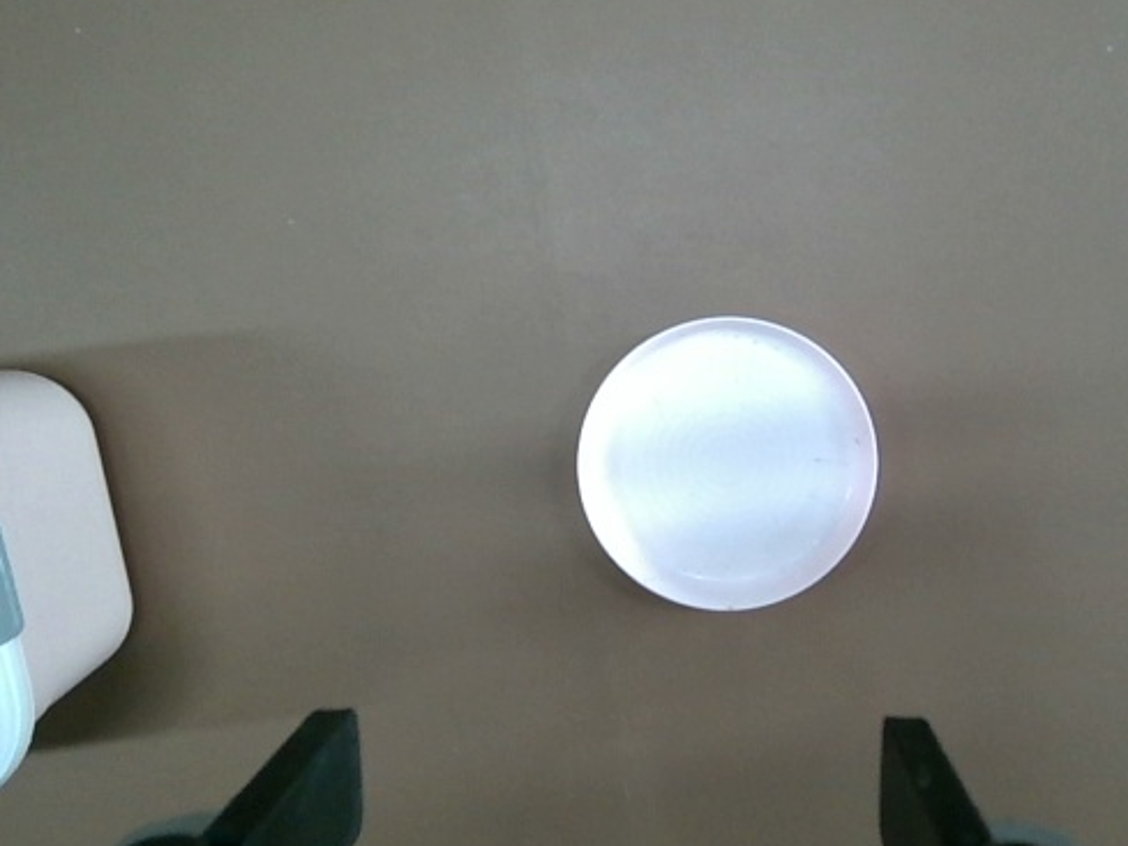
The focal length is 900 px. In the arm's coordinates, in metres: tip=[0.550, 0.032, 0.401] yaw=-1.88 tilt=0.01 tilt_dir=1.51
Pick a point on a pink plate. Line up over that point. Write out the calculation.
Pink plate: at (730, 462)
Going straight down, the gripper lands at: (674, 433)
Gap right in the image: about 0.035 m
Gap up in the image: about -0.019 m
Image right, in the arm's axes = (cos(yaw), sin(yaw)) = (cos(-1.88), sin(-1.88)) = (-0.304, -0.953)
Image up, in the arm's axes = (-sin(yaw), cos(yaw)) = (0.953, -0.304)
Move = gap right * image right + gap up * image up = 0.035 * (-0.304, -0.953) + (-0.019) * (0.953, -0.304) = (-0.029, -0.028) m
New position = tip + move = (0.550, 0.032) + (-0.029, -0.028) = (0.521, 0.004) m
Length of the move = sqrt((-0.029)^2 + (-0.028)^2) = 0.040 m
Lined up to begin with (within 0.02 m)? 0.040 >= 0.02, so no
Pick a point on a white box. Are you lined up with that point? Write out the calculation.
White box: at (14, 575)
Going straight down, the gripper lands at: (674, 433)
Gap right in the image: about -0.330 m
Gap up in the image: about -0.051 m
Image right, in the arm's axes = (cos(yaw), sin(yaw)) = (cos(-1.88), sin(-1.88)) = (-0.304, -0.953)
Image up, in the arm's axes = (-sin(yaw), cos(yaw)) = (0.953, -0.304)
Move = gap right * image right + gap up * image up = -0.330 * (-0.304, -0.953) + (-0.051) * (0.953, -0.304) = (0.052, 0.330) m
New position = tip + move = (0.550, 0.032) + (0.052, 0.330) = (0.602, 0.362) m
Length of the move = sqrt(0.052^2 + 0.330^2) = 0.334 m
Lined up (within 0.02 m)? 0.334 >= 0.02, so no
